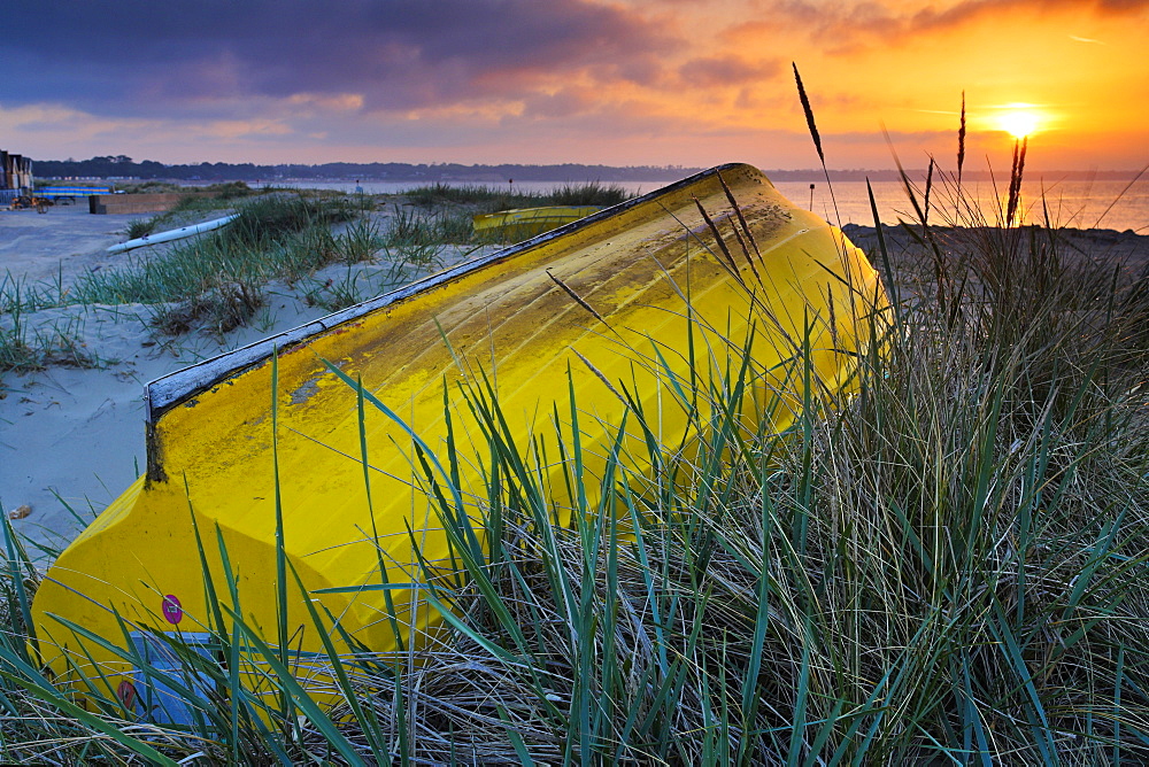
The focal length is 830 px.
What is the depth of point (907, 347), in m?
2.411
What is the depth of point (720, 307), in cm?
274.0
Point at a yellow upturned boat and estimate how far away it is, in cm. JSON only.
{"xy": [411, 371], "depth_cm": 254.0}
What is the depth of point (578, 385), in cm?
249.3
